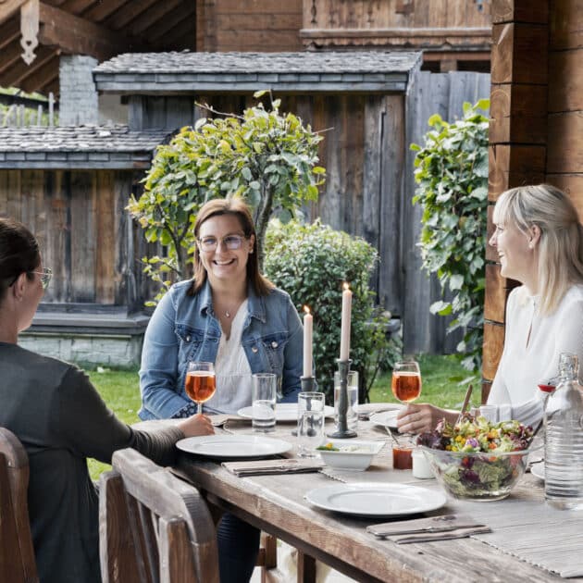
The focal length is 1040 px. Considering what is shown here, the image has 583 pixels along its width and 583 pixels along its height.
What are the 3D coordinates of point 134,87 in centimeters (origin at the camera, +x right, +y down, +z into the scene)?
(-145, -188, 961)

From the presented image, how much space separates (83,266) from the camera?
33.0ft

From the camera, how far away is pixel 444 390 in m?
8.41

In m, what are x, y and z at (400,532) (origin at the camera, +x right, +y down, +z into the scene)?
(0.22, 0.49, 2.10)

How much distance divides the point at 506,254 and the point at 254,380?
1.01 m

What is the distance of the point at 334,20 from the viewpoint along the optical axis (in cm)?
1180

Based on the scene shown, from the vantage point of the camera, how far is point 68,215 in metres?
10.0

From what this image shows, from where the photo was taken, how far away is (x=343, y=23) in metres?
11.8

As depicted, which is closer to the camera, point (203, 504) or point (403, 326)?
point (203, 504)

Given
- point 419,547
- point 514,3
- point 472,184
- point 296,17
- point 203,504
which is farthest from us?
point 296,17

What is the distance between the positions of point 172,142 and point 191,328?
2850 millimetres

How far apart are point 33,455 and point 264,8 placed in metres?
11.0

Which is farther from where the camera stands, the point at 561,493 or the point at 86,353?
the point at 86,353

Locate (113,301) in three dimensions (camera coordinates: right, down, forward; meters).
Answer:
(-1.71, 0.09, 9.98)

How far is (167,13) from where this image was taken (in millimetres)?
14242

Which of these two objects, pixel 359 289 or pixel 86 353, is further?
pixel 86 353

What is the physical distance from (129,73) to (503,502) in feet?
25.6

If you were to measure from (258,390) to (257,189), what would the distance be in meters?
2.86

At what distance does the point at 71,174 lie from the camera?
9.94m

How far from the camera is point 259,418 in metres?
3.15

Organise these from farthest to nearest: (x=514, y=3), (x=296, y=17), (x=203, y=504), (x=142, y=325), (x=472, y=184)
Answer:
1. (x=296, y=17)
2. (x=142, y=325)
3. (x=472, y=184)
4. (x=514, y=3)
5. (x=203, y=504)

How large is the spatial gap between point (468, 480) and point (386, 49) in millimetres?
9928

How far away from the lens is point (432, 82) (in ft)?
33.2
